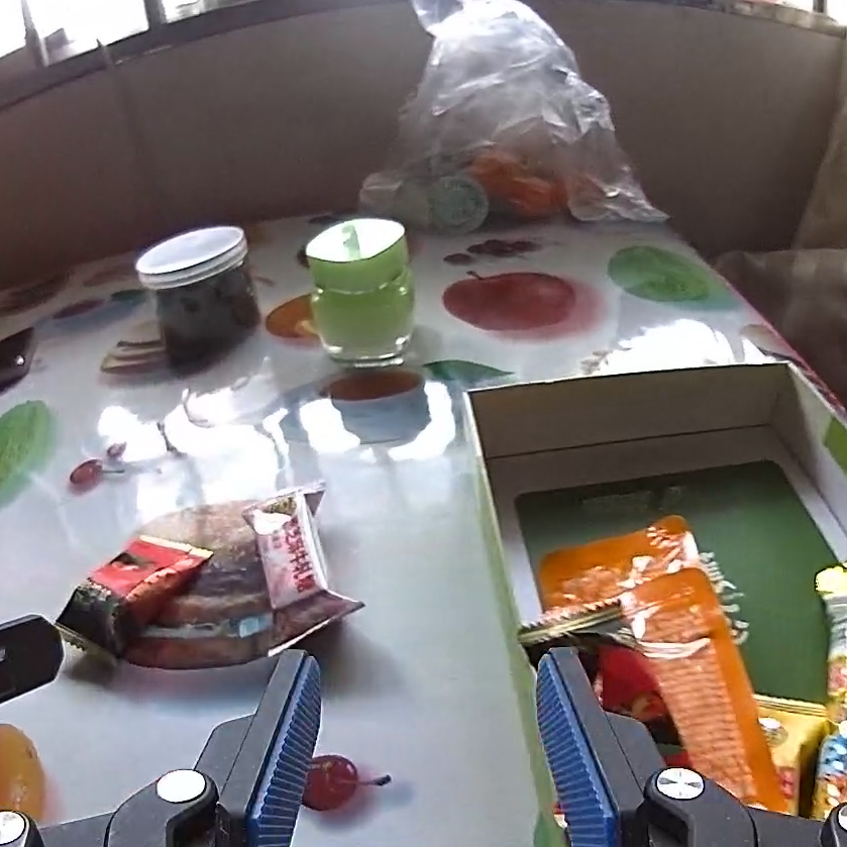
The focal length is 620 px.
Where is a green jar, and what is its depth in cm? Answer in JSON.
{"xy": [360, 271], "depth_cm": 28.9}
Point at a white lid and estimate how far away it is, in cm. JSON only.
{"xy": [181, 261], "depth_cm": 32.0}
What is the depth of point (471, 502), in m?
0.24
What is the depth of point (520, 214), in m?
0.45
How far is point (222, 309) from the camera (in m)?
0.35
